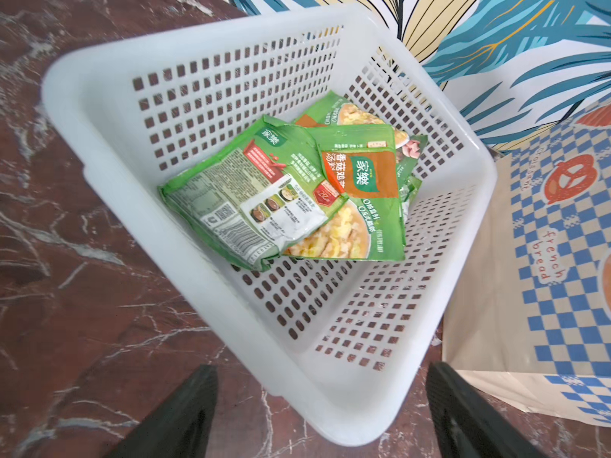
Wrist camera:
Operator: For this image, determine the depth of point 394,426. (Unit: millimeters) Answer in a sentence.
Robot: In this image, the depth of point 394,426 is roughly 251 mm.
Operator: Estimate depth: point 165,347. (Unit: millimeters) Answer in a sentence.
Robot: The distance between the camera and point 165,347 comes out to 205 mm.
Operator: Distance of point 372,212 from the lens? (Unit: millimeters) Answer in a sentence.
Robot: Point 372,212 sits 257 mm from the camera.
Operator: What's the distance to point 382,278 from the camera position? (Unit: millimeters) Answer in a sentence.
Robot: Measured from the camera, point 382,278 is 253 mm away.
Operator: distance from camera to point 568,152? (Unit: millimeters) Answer in a sentence.
Robot: Looking through the camera, point 568,152 is about 257 mm away.
Operator: Report the point-to-point distance between point 372,212 and point 472,144. (Unit: millimeters) Answer in a sentence.
Robot: distance from point 372,212 to point 472,144 is roughly 155 mm
Operator: Where along the depth axis is point 475,374, counting from the camera? (Unit: millimeters) Answer in a sentence.
Robot: Relative to the camera, point 475,374 sits at a depth of 269 mm.
Operator: depth from camera for point 472,144
(Unit: millimeters) Answer in a sentence.
Robot: Seen from the camera, point 472,144 lies at a depth of 290 mm.
